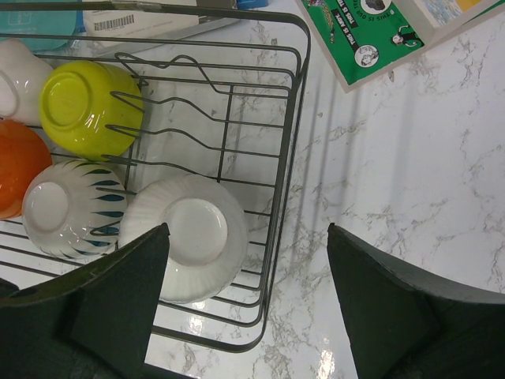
How far should I advance the hand so its fingertips are level with the yellow bowl at <77, 106>, in cm?

18.1

How far should the end effector advance along its axis to be level with the white bowl at <203, 217>, in cm?

6.0

What's the horizontal offset of the orange bowl at <25, 157> from the tool tip in this view, in cm? Use signs: + is right.

-24.5

How far does the TCP still need to travel forward to reach the level of the orange bowl at <25, 157>, in cm?

16.6

How far must I translate sideways so my jaws align with the yellow bowl at <77, 106>, in cm? Count right as positive.

-16.9

Determine if the white bowl at <203, 217> is positioned left of the end effector. Yes or no?

Yes.

